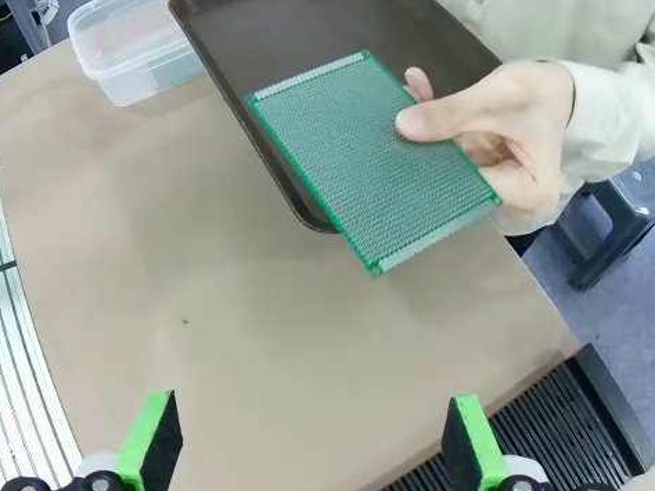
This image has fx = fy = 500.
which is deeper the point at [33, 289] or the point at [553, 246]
The point at [553, 246], by depth.
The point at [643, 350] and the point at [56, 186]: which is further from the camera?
The point at [643, 350] is deeper.
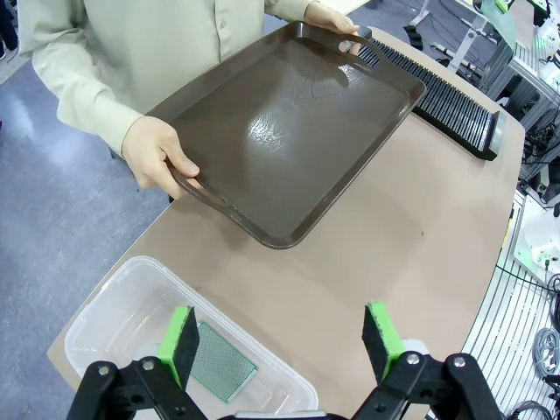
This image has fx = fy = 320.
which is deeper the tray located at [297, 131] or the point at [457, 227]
The point at [457, 227], by depth.
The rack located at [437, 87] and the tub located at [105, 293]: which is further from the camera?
The rack is deeper.
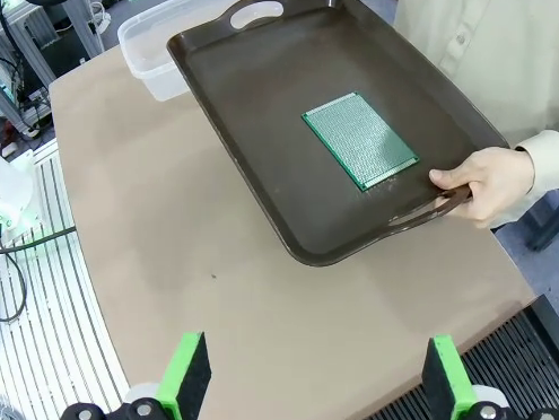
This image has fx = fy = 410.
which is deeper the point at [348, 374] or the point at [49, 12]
The point at [49, 12], by depth.
